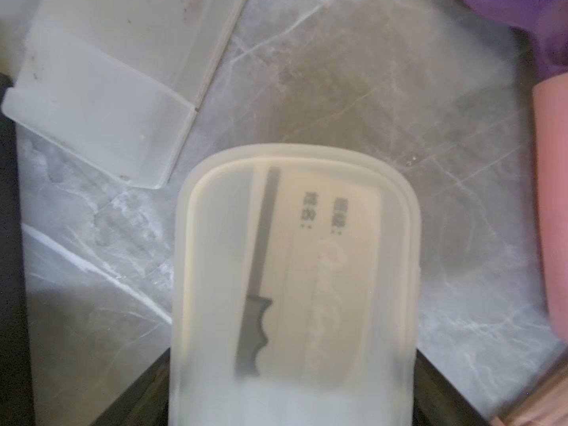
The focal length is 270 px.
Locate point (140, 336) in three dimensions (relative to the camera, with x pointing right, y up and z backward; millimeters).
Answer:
(-78, -62, -145)

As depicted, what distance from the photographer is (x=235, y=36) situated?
0.132 meters

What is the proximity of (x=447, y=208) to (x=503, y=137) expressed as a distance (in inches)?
1.53

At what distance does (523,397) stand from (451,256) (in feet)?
0.232

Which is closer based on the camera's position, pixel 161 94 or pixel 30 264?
pixel 161 94

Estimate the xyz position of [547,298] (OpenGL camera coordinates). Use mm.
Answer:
(121, -37, -125)

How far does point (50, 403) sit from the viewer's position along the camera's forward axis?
152 millimetres

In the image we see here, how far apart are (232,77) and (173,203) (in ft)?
0.221

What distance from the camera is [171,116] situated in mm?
119

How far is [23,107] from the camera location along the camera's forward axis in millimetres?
119

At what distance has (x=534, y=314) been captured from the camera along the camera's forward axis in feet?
0.414

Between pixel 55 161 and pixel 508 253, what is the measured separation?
23.5 centimetres

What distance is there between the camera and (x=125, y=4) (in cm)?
11.5

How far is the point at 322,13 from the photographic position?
0.128 metres

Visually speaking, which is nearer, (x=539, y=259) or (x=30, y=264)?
(x=539, y=259)

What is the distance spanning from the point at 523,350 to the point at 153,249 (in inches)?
7.39

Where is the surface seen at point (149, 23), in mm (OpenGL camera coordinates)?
(-59, 77, -115)

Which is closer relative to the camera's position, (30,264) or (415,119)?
(415,119)

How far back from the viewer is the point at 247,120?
134 mm

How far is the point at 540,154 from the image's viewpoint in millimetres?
116

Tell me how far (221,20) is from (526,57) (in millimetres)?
140
